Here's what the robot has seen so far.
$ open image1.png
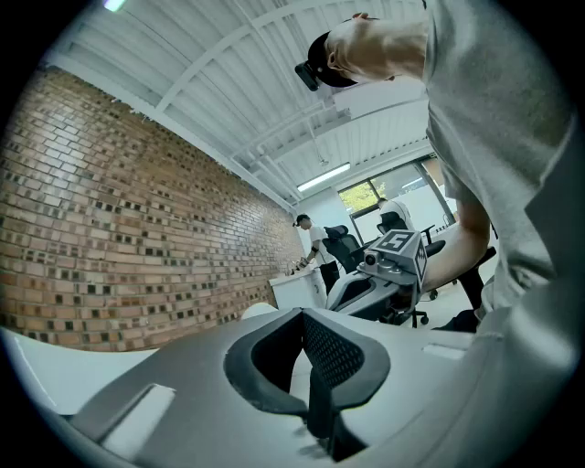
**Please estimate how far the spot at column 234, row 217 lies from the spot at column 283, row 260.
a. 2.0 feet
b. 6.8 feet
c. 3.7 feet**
c

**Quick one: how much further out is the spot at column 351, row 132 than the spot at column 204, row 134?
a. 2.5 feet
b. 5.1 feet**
a

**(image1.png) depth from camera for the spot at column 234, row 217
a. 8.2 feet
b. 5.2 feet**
b

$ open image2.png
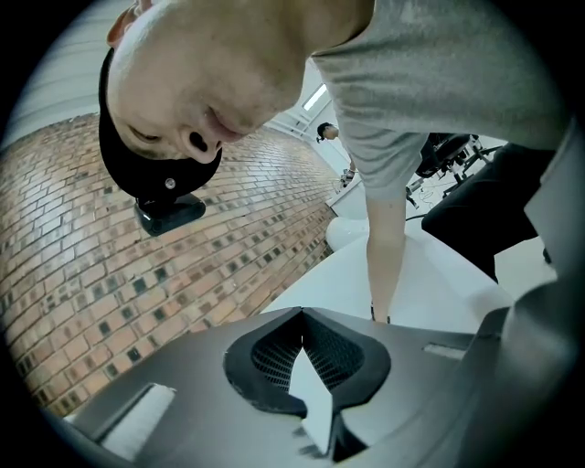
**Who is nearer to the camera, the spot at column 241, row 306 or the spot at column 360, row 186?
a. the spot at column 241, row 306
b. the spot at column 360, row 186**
a

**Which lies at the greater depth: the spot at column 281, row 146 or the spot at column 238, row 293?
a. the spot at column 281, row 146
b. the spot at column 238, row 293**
a

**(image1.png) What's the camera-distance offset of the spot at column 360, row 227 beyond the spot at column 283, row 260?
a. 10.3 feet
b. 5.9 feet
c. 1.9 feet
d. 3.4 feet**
d

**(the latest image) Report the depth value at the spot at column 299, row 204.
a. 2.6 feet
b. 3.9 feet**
b

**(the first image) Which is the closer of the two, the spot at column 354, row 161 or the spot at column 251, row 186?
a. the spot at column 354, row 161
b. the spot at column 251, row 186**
b

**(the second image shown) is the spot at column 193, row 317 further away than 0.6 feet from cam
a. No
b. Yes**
b

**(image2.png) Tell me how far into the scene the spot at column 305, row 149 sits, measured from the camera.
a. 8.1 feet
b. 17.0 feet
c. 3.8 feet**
a

